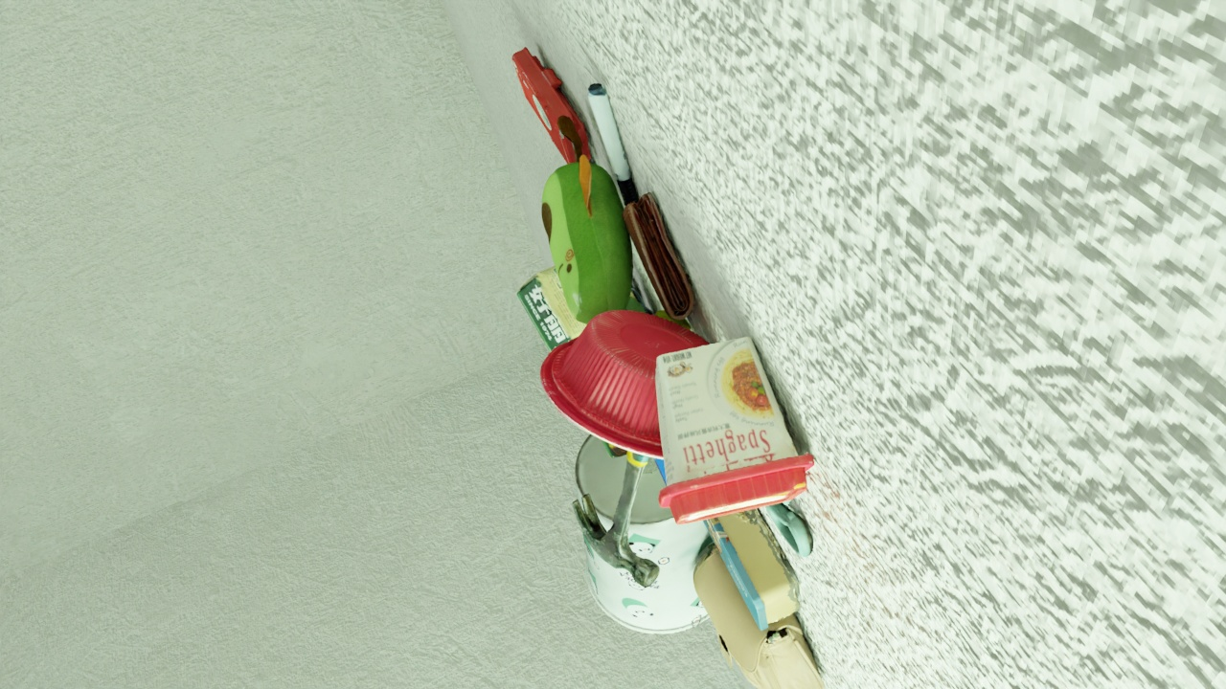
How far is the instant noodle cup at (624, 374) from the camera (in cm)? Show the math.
Edges: (540, 370), (658, 418)
Physical size parallel to the image plane ≈ 11.8 cm
Apparent size = sqrt((658 - 540)^2 + (418 - 370)^2) = 127 px
Focal length ≈ 880 px
Depth = focal length * physical size / apparent size = 880 * 11.8 / 127 = 81.8 cm
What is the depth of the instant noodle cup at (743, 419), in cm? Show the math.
Edges: (734, 339), (734, 513)
Physical size parallel to the image plane ≈ 13.7 cm
Apparent size = 513 - 339 = 174 px
Depth = focal length * physical size / apparent size = 880 * 13.7 / 174 = 69.3 cm
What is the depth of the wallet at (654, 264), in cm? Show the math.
Edges: (635, 200), (686, 318)
Physical size parallel to the image plane ≈ 12.4 cm
Apparent size = sqrt((686 - 635)^2 + (318 - 200)^2) = 129 px
Depth = focal length * physical size / apparent size = 880 * 12.4 / 129 = 84.6 cm
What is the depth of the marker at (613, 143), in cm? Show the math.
Edges: (593, 83), (629, 202)
Physical size parallel to the image plane ≈ 12.0 cm
Apparent size = sqrt((629 - 593)^2 + (202 - 83)^2) = 124 px
Depth = focal length * physical size / apparent size = 880 * 12.0 / 124 = 85.2 cm
